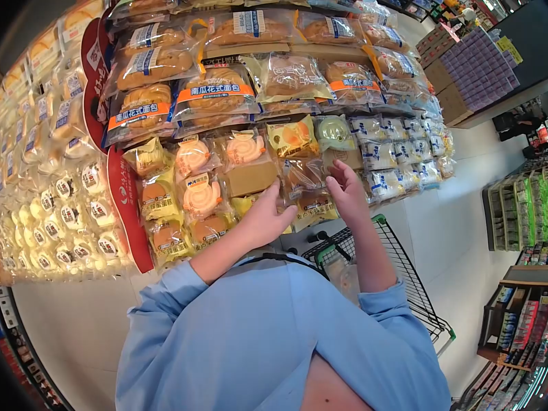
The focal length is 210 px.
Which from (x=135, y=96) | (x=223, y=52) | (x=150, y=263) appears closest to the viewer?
(x=135, y=96)

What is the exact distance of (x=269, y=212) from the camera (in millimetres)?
363

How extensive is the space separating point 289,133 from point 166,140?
28.8 cm

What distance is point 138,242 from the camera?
385 mm

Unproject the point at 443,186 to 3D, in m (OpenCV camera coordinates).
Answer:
(1.860, -0.204, 1.767)

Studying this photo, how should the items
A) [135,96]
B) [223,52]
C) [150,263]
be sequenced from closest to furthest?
[135,96] < [223,52] < [150,263]

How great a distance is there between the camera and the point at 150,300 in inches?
11.40

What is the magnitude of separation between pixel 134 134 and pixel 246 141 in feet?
0.794

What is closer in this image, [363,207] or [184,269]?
[184,269]

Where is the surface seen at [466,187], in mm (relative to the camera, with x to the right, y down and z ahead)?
(2390, -218, 1803)

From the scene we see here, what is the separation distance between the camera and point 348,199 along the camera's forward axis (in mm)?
402

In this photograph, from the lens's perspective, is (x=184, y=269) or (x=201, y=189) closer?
(x=184, y=269)

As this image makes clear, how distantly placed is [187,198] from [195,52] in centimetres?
29.9

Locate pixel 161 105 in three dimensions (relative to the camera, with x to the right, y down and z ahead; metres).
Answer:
(-0.205, -0.175, 0.307)

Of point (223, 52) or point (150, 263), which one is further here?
point (150, 263)

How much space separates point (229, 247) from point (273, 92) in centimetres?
28.7

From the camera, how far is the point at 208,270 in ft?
1.088

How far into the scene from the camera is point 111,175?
0.306 meters

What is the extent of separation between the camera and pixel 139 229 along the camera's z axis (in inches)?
15.91

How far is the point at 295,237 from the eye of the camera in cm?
152.8

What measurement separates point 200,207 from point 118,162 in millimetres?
210

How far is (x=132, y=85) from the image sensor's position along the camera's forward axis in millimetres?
286

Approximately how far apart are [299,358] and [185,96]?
16.47 inches
